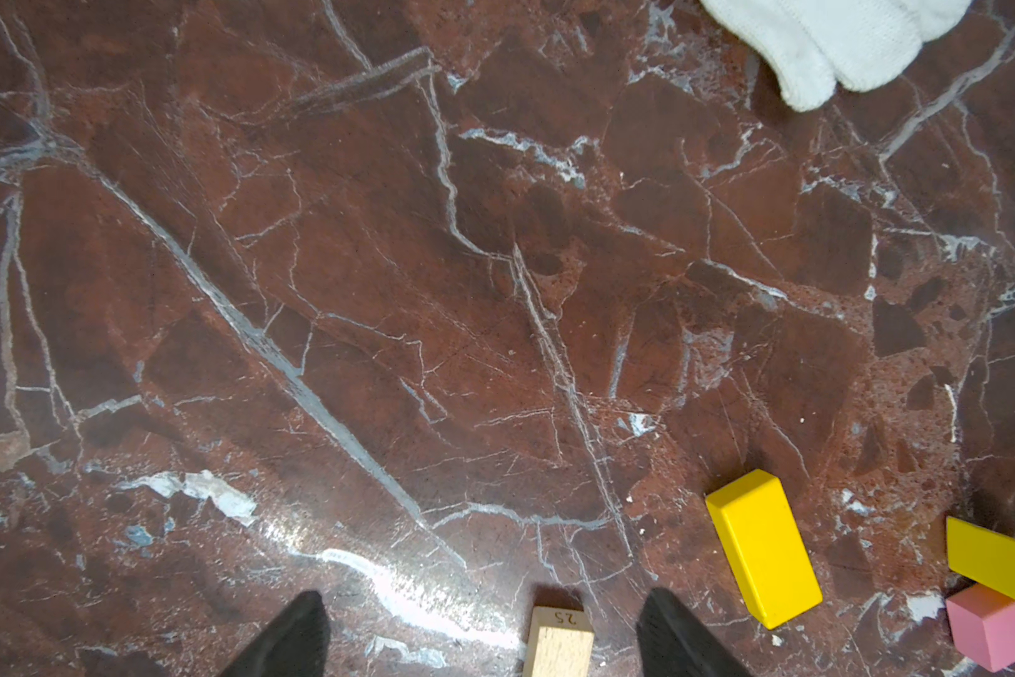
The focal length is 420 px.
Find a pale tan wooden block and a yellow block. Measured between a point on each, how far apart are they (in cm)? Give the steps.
Pale tan wooden block: at (559, 634), depth ≈ 18.1 cm
Yellow block: at (747, 507), depth ≈ 18.2 cm
Gap across the image ≈ 9.6 cm
Depth gap = 18.2 - 18.1 = 0.1 cm
Distance = √(gap across the image² + depth gap²) = √(9.6² + 0.1²) = 9.6 cm
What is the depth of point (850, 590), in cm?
20.5
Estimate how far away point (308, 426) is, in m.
0.180
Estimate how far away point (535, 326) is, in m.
0.183
